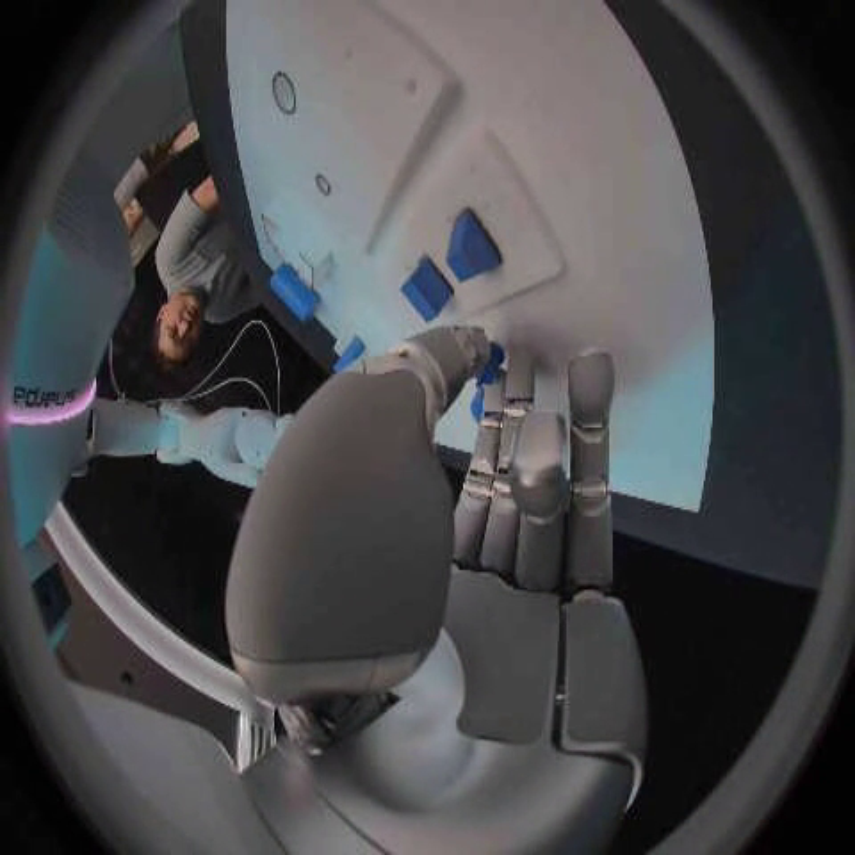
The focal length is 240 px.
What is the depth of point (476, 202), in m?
0.076
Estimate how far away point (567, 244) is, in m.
0.073
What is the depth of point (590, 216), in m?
0.060
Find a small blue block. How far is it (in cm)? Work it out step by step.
Position in the image: (472, 250)
Edges: (454, 227), (483, 272)
Size in pixels = sqrt((483 - 454)^2 + (272 - 227)^2) = 54 px
Real size: about 1.8 cm
Depth = focal length * real size / size in pixels = 240 * 1.8 / 54 = 8.0 cm
